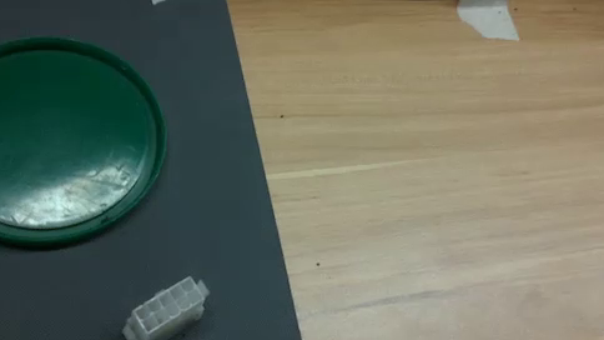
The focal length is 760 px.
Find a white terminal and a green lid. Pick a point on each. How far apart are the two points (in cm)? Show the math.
White terminal: pixel (160, 318), depth ≈ 25.0 cm
Green lid: pixel (43, 128), depth ≈ 29.2 cm
Difference across the image ≈ 8.3 cm
Depth difference = 29.2 - 25.0 = 4.2 cm
Distance = sqrt(difference across the image^2 + depth difference^2) = sqrt(8.3^2 + 4.2^2) = 9.3 cm
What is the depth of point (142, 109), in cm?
30.7
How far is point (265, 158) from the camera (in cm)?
31.6
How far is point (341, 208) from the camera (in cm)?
31.5
